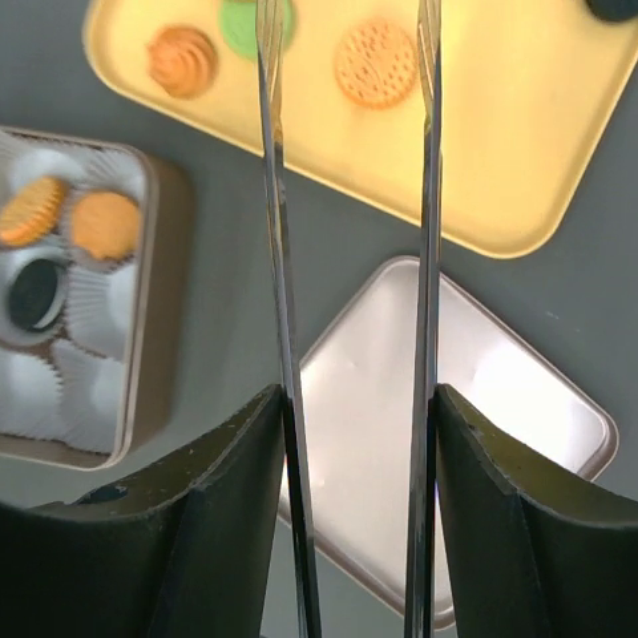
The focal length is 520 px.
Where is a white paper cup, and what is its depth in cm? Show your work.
Pixel: (93, 379)
Endpoints: (88, 354), (88, 451)
Size in the image = 451 - 354 = 97 px
Physical size ≈ 6.0 cm
Distance = focal length * physical size / size in the image = 520 * 6.0 / 97 = 32.2 cm
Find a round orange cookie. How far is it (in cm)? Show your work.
Pixel: (181, 53)
Endpoints: (182, 25), (182, 97)
Size in the image = 97 - 25 = 72 px
Physical size ≈ 4.1 cm
Distance = focal length * physical size / size in the image = 520 * 4.1 / 72 = 29.6 cm
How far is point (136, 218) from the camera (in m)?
0.320
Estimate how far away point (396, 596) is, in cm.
34.8
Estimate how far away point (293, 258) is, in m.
0.329
